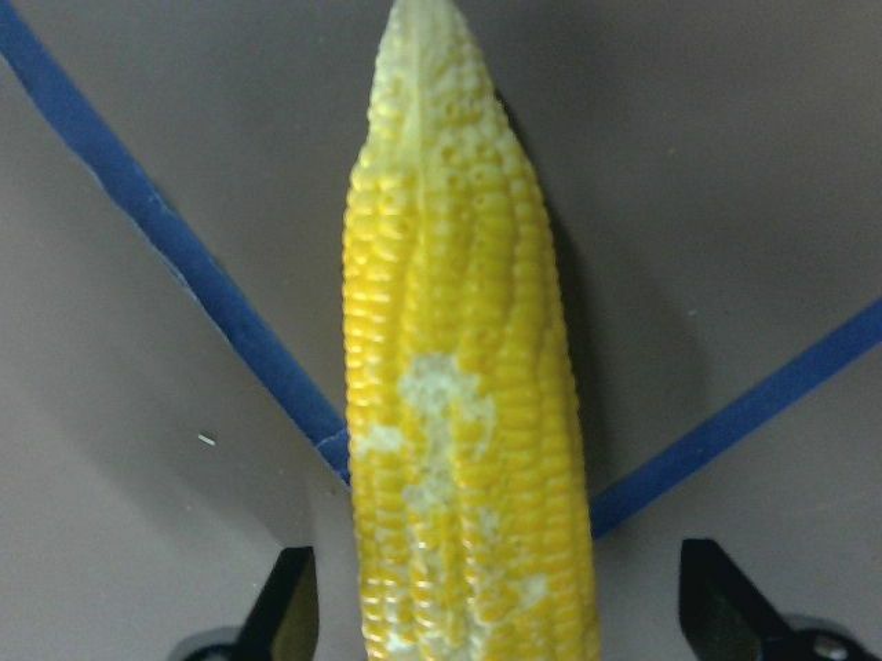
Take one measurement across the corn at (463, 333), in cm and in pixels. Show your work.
Real span ≈ 4.3 cm
Edges: (344, 343), (564, 325)
Span in the image = sqrt((564 - 344)^2 + (343 - 325)^2) = 221 px
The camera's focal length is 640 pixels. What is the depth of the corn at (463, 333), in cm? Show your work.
Depth = focal length * real span / span in the image = 640 * 4.3 / 221 = 12.5 cm
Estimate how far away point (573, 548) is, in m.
0.12
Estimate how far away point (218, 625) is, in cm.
16.8
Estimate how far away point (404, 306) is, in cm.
11.6
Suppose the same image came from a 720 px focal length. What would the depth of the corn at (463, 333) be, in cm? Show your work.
Depth = focal length * real span / span in the image = 720 * 4.3 / 221 = 14.0 cm
